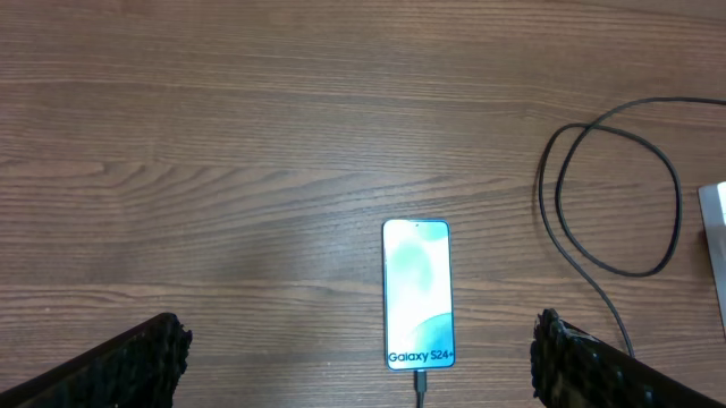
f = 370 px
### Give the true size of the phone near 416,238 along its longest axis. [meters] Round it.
It measures roughly 0.16 meters.

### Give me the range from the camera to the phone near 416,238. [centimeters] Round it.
The camera is 41 centimeters from the phone near 416,238.

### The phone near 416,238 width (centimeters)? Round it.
Around 7 centimeters across.

